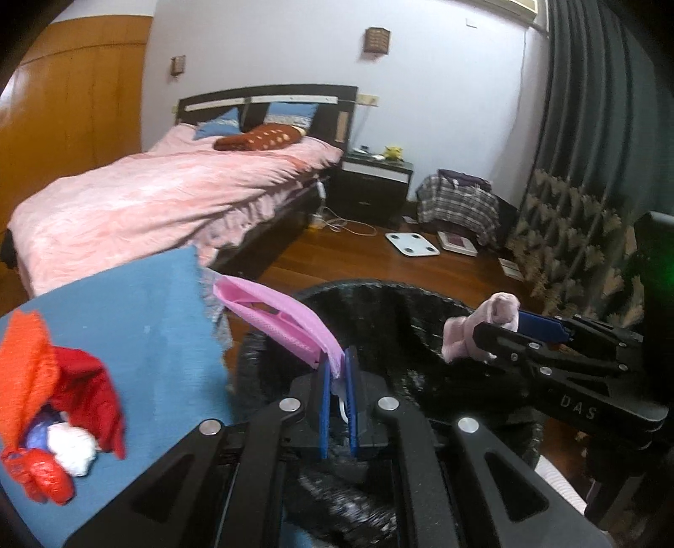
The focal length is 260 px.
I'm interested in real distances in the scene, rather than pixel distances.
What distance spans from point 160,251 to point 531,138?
95.90 inches

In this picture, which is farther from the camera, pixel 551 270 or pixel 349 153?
pixel 349 153

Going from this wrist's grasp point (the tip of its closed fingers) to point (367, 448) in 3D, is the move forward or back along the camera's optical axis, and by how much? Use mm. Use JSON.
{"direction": "back", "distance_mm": 65}

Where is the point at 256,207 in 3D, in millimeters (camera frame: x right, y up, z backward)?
(-340, 339, -1017)

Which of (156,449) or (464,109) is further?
(464,109)

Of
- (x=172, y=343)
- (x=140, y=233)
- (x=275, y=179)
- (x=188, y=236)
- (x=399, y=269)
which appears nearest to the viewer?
(x=172, y=343)

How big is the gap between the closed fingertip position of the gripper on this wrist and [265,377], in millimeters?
121

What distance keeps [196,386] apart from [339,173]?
5.580 ft

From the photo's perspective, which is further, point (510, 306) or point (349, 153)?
point (349, 153)

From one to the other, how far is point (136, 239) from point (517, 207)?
238.3cm

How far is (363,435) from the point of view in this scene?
0.07 meters

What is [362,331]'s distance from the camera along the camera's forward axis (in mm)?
364

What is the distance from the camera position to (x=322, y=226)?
1684 mm

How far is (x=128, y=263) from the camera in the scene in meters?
0.35

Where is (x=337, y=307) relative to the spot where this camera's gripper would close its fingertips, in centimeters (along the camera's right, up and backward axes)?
(0.0, 0.8, -21.7)

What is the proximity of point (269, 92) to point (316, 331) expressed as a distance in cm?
237.0

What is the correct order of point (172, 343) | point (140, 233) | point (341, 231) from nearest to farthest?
1. point (172, 343)
2. point (140, 233)
3. point (341, 231)

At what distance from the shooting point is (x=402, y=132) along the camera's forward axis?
168.6 cm

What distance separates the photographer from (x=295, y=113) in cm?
163.5

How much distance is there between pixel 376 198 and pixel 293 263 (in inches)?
31.31

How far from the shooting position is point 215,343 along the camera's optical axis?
0.903 feet

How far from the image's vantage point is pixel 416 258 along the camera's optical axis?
4.940ft

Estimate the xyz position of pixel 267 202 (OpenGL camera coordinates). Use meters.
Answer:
(-0.309, 0.382, -1.081)

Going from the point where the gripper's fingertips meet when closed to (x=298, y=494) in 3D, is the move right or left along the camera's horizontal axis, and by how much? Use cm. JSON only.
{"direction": "left", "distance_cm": 2.4}

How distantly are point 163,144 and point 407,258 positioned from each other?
7.391 feet

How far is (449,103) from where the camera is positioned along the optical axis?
145.2cm

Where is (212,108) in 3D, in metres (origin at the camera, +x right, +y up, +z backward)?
(-1.199, 1.719, -1.832)
